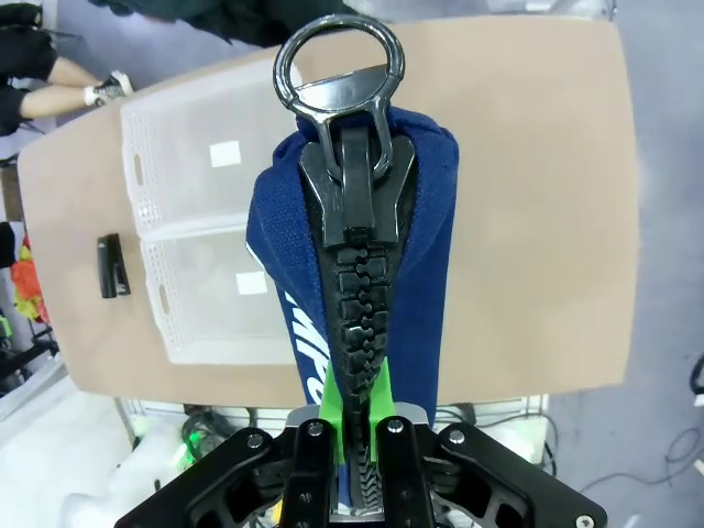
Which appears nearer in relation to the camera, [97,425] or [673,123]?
[673,123]

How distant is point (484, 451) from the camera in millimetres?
92

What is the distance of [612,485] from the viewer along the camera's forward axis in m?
1.59

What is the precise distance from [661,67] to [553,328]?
1379 millimetres

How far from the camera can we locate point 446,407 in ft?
2.36

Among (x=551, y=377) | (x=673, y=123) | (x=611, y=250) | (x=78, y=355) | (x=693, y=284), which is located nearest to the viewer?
(x=611, y=250)

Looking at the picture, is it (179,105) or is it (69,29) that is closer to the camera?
(179,105)

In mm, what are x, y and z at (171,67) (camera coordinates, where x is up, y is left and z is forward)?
(807, 731, 1339)

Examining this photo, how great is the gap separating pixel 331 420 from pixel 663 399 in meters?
2.08

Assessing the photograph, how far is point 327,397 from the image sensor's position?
11.7 cm

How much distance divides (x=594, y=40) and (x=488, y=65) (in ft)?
0.59

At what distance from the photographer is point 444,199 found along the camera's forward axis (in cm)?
11.1

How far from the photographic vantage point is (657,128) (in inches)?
45.88

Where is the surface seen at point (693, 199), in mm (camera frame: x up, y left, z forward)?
(289, -1402, 1198)

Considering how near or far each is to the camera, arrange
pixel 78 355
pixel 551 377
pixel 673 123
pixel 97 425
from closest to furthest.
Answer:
1. pixel 551 377
2. pixel 78 355
3. pixel 673 123
4. pixel 97 425

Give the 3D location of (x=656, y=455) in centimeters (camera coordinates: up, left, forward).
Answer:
(-98.9, -160.4, 151.0)

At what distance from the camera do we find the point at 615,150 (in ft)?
1.59

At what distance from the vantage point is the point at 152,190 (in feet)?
1.91

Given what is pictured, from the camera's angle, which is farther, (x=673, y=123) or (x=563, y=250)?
(x=673, y=123)

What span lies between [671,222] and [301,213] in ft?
5.70

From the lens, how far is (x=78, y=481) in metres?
1.45

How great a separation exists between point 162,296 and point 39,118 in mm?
1289
